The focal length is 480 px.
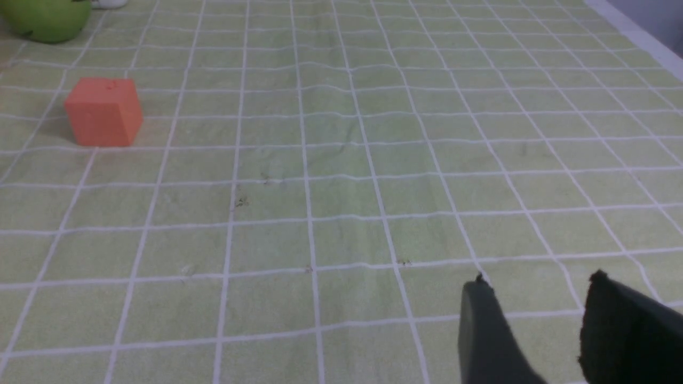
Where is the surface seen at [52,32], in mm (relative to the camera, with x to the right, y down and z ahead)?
(-287, -161, 465)

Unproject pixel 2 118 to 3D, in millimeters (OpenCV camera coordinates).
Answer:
(-276, -65, 384)

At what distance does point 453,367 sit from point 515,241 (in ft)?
0.335

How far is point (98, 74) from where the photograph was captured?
1.455ft

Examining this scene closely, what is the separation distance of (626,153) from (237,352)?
329 millimetres

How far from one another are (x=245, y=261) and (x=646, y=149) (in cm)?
32.7

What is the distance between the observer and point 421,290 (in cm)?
26.8

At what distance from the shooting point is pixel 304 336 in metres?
0.245

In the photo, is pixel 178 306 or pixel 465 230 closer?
pixel 178 306

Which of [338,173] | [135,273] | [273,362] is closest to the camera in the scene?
[273,362]

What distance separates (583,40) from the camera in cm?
54.1

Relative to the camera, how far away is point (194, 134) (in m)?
0.377

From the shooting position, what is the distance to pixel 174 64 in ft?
1.517

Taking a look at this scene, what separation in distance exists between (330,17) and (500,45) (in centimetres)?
19.1

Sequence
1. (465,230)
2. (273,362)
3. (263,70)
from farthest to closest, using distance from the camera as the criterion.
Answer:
(263,70) → (465,230) → (273,362)

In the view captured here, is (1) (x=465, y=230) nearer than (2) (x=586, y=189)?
Yes

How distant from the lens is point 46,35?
18.37 inches

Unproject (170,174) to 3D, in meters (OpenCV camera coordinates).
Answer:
(-0.127, -0.019, 0.341)

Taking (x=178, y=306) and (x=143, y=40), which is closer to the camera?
(x=178, y=306)

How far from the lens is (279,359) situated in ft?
0.773

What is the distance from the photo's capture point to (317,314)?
256 millimetres

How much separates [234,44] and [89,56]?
13.7 cm

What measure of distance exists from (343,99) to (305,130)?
0.058 metres
